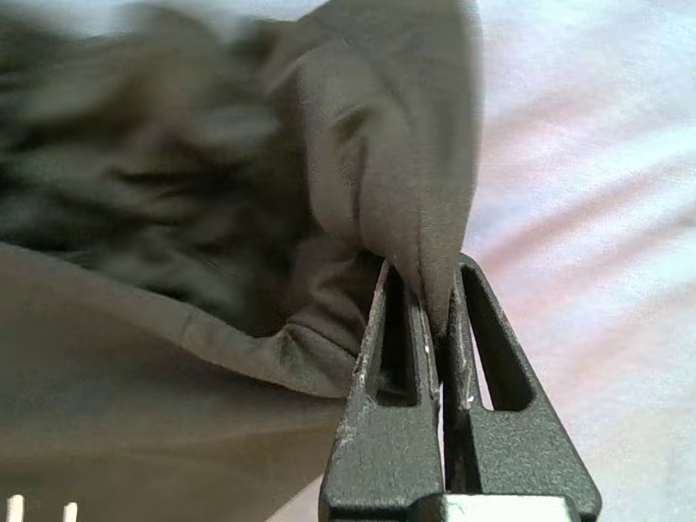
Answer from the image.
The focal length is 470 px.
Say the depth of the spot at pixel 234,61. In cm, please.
22.3 centimeters
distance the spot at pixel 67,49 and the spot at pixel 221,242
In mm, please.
121 millimeters
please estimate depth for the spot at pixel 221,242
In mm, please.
233 millimeters
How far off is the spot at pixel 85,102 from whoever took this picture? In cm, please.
23.2 centimeters
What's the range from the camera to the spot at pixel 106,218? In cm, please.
23.5 centimeters
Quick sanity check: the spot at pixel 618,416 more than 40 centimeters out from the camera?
No
